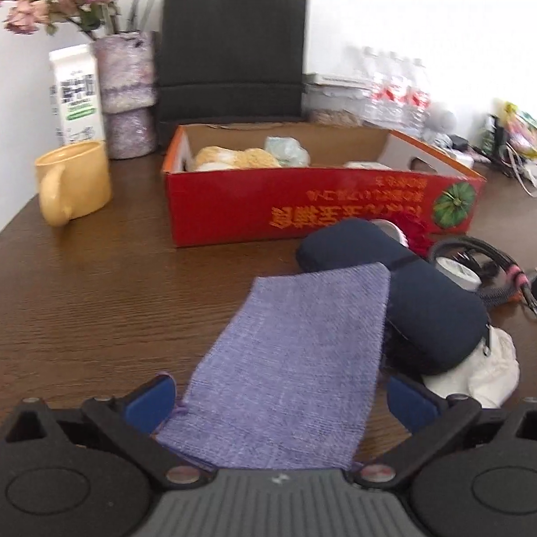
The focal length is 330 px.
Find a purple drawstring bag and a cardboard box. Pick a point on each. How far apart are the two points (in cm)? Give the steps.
Purple drawstring bag: at (282, 392), depth ~ 17.3 cm
Cardboard box: at (255, 203), depth ~ 27.2 cm
Offset in the image plane ~ 13.1 cm
Depth offset = 27.2 - 17.3 = 9.9 cm
Distance = sqrt(offset in the image plane**2 + depth offset**2) = sqrt(13.1**2 + 9.9**2) = 16.4 cm
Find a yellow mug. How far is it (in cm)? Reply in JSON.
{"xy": [74, 177], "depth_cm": 30.7}
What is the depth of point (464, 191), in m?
0.31
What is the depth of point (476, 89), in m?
0.64
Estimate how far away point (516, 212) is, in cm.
44.1
